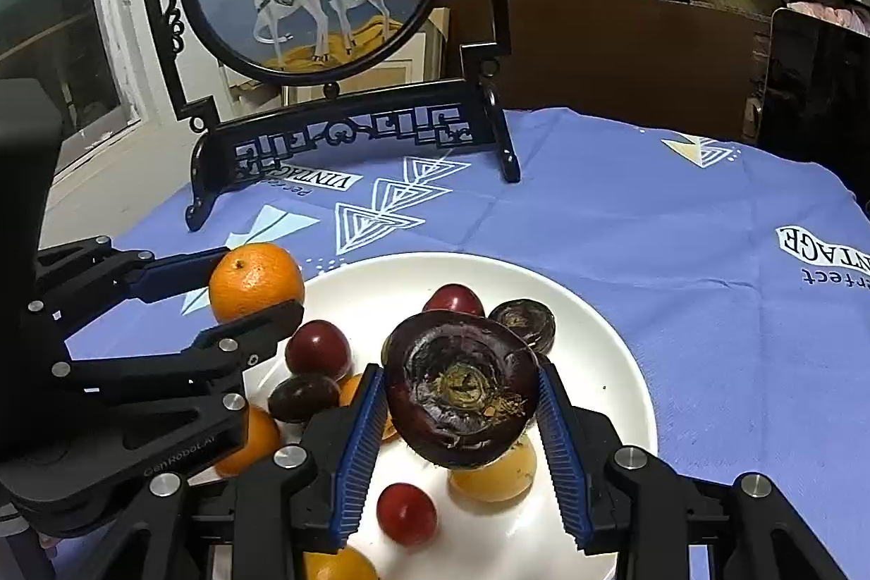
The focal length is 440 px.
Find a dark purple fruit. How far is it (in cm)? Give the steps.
Location: (461, 378)
Edges: (386, 389), (537, 389)
Apparent size = 537 − 386 = 151 px
Physical size ≈ 4.0 cm
Distance = focal length × physical size / apparent size = 440 × 4.0 / 151 = 11.7 cm
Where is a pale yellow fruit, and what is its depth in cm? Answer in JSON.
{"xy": [504, 477], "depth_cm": 18.0}
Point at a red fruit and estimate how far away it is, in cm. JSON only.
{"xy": [407, 512], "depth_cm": 16.8}
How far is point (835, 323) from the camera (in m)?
0.239
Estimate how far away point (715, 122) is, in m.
0.916
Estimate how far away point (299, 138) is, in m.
0.475
